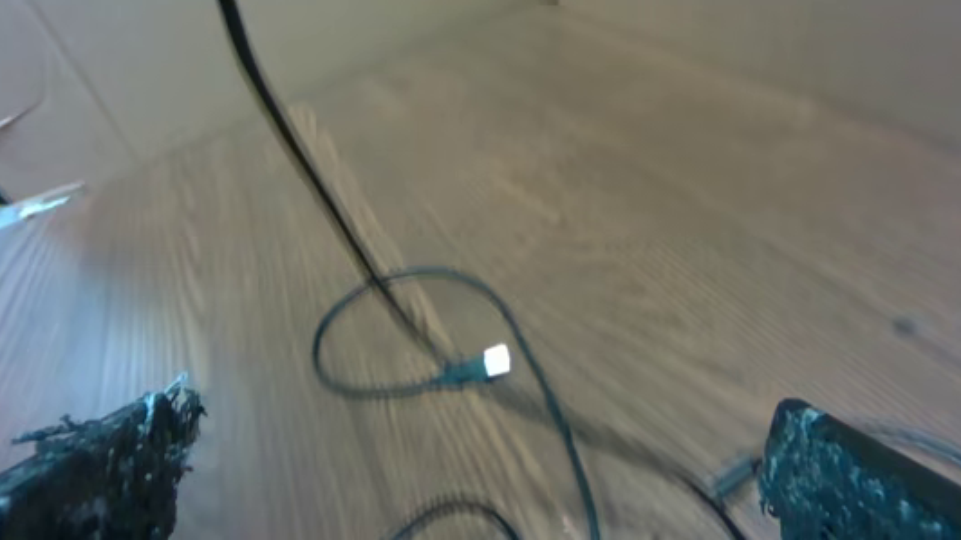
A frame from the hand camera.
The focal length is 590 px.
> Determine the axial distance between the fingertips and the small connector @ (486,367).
Roughly 0.218 metres.
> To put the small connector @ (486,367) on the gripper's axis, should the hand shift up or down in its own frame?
Down.
